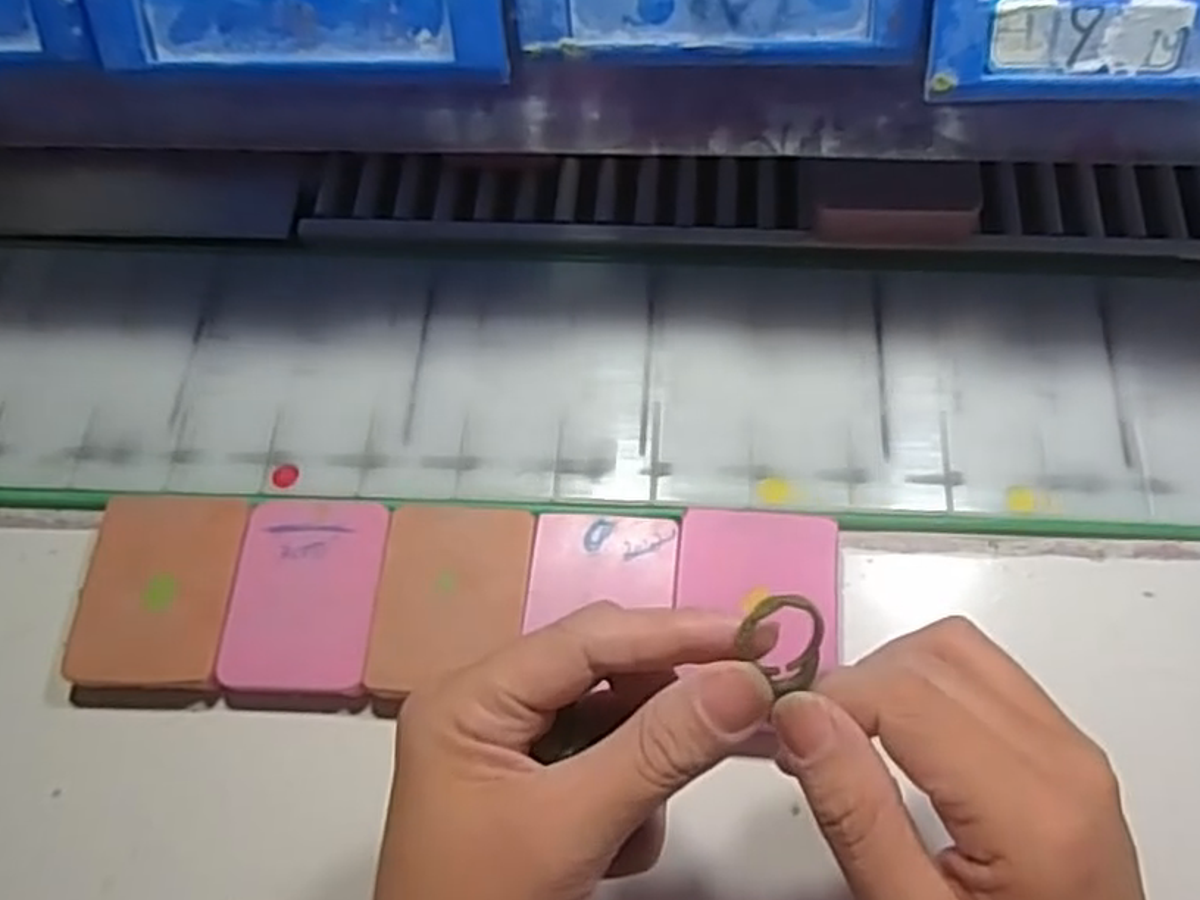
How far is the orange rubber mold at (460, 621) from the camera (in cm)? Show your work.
Edges: (400, 506), (400, 704)
True size ~ 7.3 cm
Size in pixels = 704 - 506 = 198 px
Focal length ~ 950 px
Distance = focal length * true size / size in pixels = 950 * 7.3 / 198 = 35.0 cm
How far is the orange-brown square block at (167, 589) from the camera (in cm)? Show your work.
Edges: (154, 497), (154, 707)
True size ~ 7.8 cm
Size in pixels = 707 - 497 = 210 px
Distance = focal length * true size / size in pixels = 950 * 7.8 / 210 = 35.3 cm
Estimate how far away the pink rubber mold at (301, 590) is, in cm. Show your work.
Edges: (313, 501), (279, 706)
True size ~ 7.7 cm
Size in pixels = sqrt((313 - 279)**2 + (706 - 501)**2) = 208 px
Distance = focal length * true size / size in pixels = 950 * 7.7 / 208 = 35.2 cm
